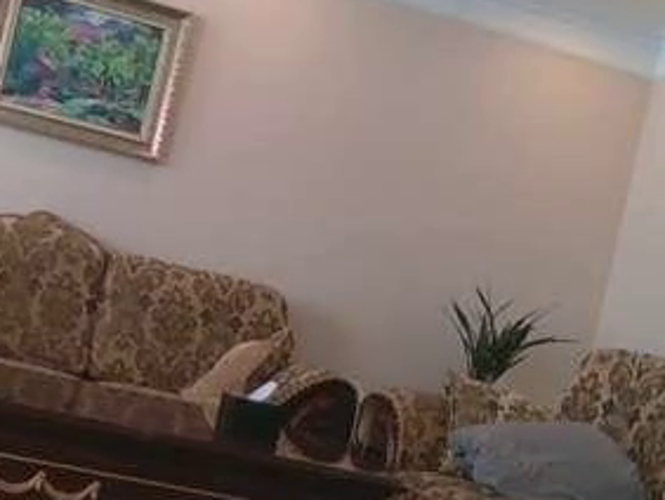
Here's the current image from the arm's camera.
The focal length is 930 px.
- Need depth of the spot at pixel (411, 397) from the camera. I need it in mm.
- It's about 2873 mm away.
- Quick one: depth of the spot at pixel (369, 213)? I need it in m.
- 4.192 m, roughly.
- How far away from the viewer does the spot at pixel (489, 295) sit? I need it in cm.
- It's about 437.1 cm away.
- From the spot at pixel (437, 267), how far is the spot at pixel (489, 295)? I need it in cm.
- approx 28.3 cm
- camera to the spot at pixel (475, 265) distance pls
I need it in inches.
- 171.5 in from the camera.
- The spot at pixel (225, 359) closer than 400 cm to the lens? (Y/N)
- Y.
